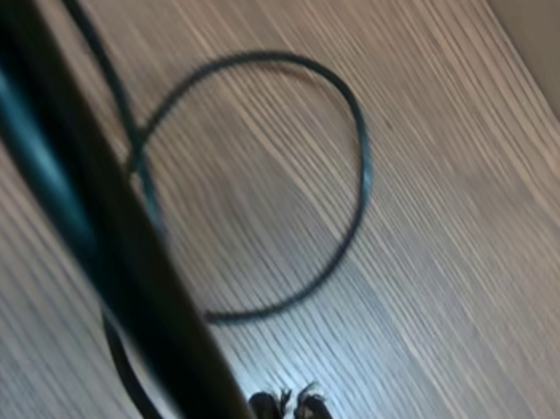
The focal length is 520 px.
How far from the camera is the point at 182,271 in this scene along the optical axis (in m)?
0.275

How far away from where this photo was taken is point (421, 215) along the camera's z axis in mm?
306

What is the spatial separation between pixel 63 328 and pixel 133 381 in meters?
0.044

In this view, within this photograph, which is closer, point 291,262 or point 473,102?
point 291,262

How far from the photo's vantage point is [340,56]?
30.9 cm

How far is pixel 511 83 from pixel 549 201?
0.258ft

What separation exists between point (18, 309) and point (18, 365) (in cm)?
2.7

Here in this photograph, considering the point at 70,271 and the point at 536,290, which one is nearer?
the point at 70,271

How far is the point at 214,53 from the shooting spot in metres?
0.294

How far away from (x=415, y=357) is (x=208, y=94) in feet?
0.622

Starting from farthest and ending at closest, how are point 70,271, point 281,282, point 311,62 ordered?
point 311,62
point 281,282
point 70,271

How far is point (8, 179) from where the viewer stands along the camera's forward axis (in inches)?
10.40

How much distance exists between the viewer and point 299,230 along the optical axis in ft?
0.952

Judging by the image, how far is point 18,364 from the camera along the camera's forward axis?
0.830 ft

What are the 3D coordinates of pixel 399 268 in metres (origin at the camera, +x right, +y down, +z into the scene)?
(0.070, 0.035, 0.299)

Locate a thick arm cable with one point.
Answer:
(69, 207)

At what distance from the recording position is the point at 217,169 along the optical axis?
0.938 ft

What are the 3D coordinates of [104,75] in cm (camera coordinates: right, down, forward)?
(-9.3, -7.0, 28.0)
